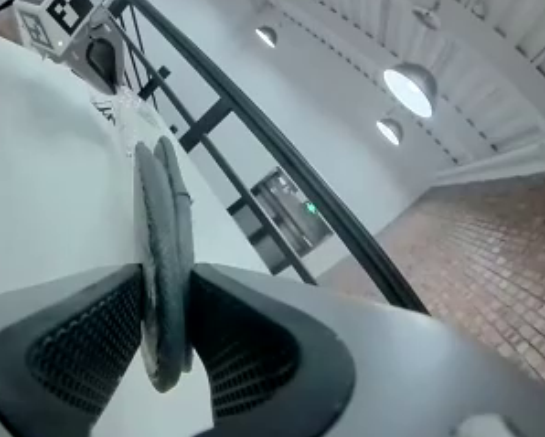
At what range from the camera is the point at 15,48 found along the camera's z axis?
293 mm

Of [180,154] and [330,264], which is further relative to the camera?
[330,264]

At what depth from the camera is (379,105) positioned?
5.40 m

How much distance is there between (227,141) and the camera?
5706mm

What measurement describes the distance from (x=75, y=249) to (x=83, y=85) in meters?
0.43

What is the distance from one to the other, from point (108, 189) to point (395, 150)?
595.6 cm

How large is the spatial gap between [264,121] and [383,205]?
527.9 centimetres

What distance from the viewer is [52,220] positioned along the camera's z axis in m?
0.24

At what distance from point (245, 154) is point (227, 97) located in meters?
4.96

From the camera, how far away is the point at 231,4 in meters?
4.60

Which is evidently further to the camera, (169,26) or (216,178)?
(216,178)

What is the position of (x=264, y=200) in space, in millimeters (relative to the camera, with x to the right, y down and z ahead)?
(-178, -408, 6532)

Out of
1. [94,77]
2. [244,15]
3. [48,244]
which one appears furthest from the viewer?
[244,15]

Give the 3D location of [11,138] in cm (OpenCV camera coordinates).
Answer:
(-31.3, -7.9, 22.7)

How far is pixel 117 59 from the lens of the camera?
0.989ft

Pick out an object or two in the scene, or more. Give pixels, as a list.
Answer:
- shoe (165, 216)

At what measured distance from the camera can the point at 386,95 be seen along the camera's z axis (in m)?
5.31

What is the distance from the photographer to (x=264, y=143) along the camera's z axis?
3.190 ft
